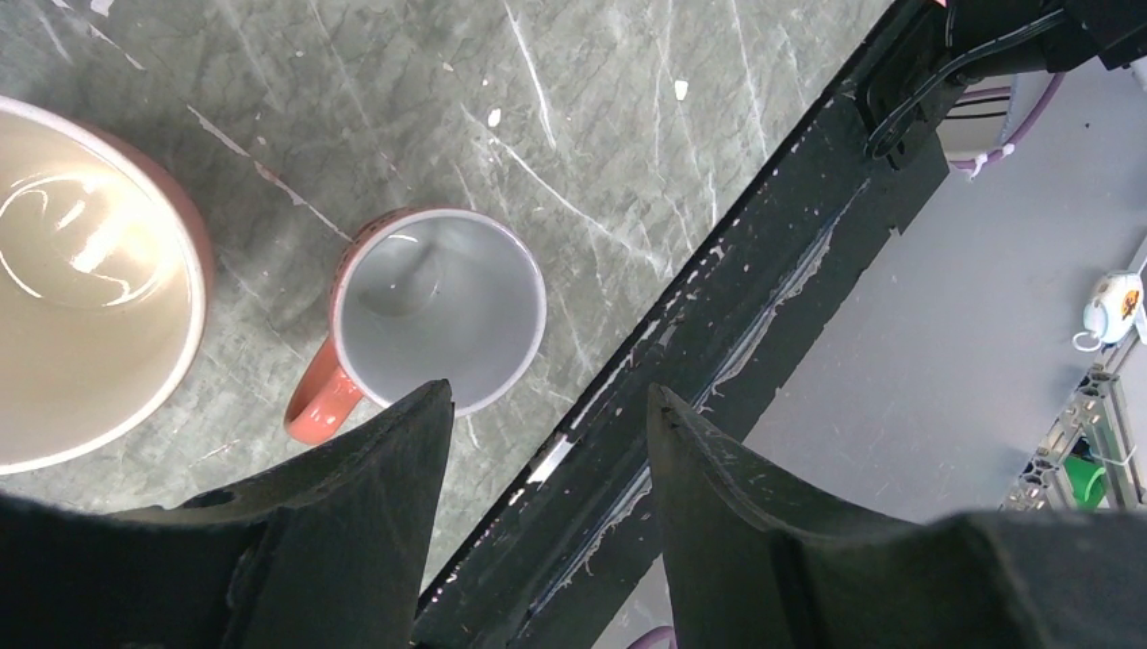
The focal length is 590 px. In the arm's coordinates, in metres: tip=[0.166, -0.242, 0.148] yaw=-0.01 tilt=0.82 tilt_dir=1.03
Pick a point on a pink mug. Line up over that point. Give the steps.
Pink mug: at (440, 290)
Spot straight below the gripper: (420, 315)
Offset right in the picture ≈ 0.009 m
Offset up in the picture ≈ 0.011 m
Picture right, in the arm's axes = (cos(yaw), sin(yaw)) = (cos(-0.01), sin(-0.01)) = (1.000, -0.010)
Picture up, in the arm's axes = (-sin(yaw), cos(yaw)) = (0.010, 1.000)
Move = offset right · picture right + offset up · picture up = 0.009 · (1.000, -0.010) + 0.011 · (0.010, 1.000) = (0.009, 0.011) m
New position = tip + move = (0.166, -0.242) + (0.009, 0.011) = (0.175, -0.231) m
Length of the move = √(0.009² + 0.011²) = 0.014 m
Lined up before moving (within 0.02 m)? 0.014 < 0.02, so yes
